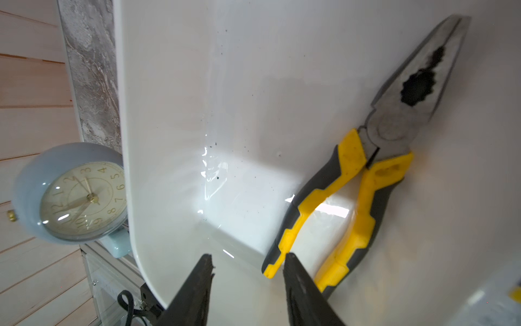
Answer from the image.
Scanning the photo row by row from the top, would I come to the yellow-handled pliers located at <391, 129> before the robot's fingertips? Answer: yes
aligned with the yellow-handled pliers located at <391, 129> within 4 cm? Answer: no
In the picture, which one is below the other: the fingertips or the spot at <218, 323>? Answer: the spot at <218, 323>
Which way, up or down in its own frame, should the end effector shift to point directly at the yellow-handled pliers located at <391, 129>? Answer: up
